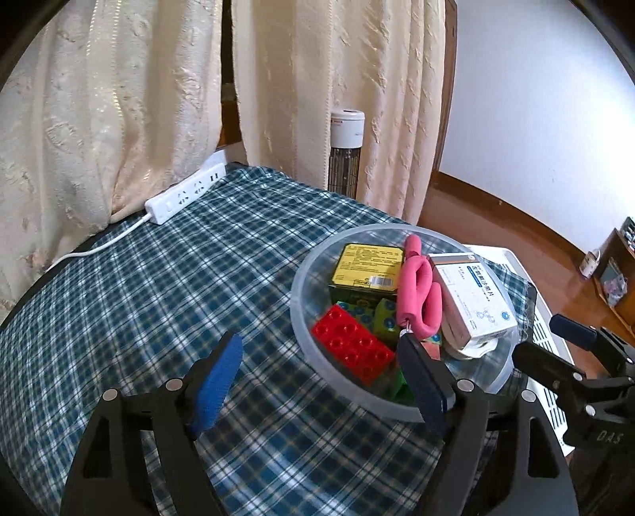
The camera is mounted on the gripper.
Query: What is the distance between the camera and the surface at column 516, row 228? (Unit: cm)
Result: 178.8 centimetres.
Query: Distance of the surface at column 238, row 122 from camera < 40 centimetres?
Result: No.
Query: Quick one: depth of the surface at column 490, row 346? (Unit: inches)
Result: 6.8 inches.
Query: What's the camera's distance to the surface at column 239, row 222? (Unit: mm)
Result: 349 millimetres.
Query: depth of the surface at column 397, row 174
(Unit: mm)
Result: 1155 millimetres.
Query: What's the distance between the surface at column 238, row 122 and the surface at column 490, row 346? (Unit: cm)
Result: 62.1 centimetres.
